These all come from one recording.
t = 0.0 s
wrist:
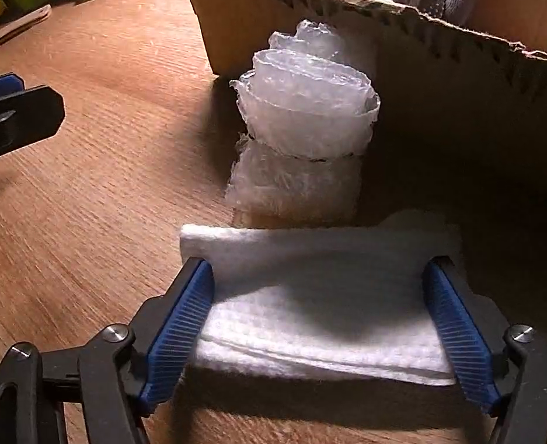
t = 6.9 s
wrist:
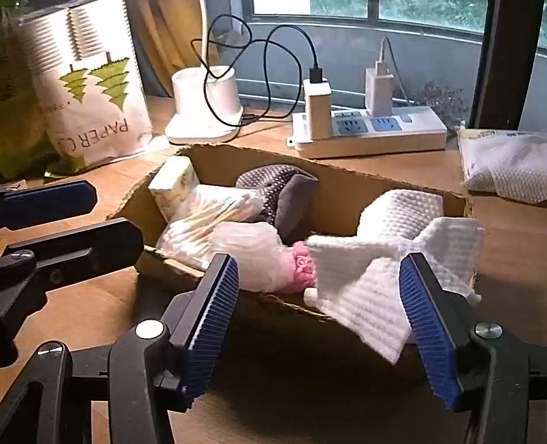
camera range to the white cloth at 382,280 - 16.6 cm.
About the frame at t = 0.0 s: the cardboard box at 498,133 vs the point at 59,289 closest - The cardboard box at 498,133.
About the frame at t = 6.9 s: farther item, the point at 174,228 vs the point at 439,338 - The point at 174,228.
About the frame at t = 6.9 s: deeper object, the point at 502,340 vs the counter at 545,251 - The counter at 545,251.
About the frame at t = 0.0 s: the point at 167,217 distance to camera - 14.7 cm.
